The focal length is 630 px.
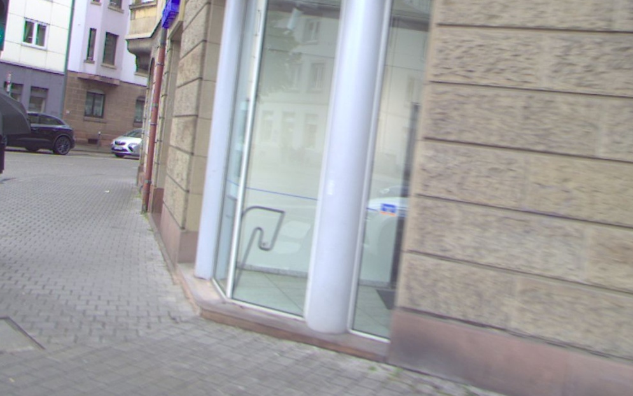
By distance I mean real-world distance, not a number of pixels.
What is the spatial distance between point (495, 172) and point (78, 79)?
3660 centimetres

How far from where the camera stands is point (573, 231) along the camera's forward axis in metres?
3.92

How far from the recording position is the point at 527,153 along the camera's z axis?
4051 millimetres

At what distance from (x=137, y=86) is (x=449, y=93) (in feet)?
129

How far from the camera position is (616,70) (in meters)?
3.77

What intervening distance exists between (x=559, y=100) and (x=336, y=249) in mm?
1899

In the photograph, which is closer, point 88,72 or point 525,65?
point 525,65

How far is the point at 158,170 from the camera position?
11080 millimetres

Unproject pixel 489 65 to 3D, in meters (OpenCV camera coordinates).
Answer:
(1.15, -0.85, 4.10)

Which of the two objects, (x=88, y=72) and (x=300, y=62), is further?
(x=88, y=72)

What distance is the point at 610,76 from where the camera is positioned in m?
3.78

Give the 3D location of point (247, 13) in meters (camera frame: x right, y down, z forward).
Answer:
(-0.65, -1.68, 5.92)

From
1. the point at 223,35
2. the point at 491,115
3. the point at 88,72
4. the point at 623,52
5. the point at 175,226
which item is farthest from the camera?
the point at 88,72

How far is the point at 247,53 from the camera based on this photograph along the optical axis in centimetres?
596

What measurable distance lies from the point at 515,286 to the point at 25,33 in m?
35.2

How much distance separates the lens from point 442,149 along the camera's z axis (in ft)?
14.0

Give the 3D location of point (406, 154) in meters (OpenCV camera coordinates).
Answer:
(1.01, -0.47, 6.92)

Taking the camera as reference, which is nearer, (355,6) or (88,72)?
(355,6)

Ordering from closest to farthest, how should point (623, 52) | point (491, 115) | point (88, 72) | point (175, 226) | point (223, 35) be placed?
point (623, 52) → point (491, 115) → point (223, 35) → point (175, 226) → point (88, 72)

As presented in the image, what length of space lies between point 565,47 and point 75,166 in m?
20.6

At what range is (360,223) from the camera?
480 centimetres

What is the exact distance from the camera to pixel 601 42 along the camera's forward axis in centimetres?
379

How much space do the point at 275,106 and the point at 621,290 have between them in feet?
13.8
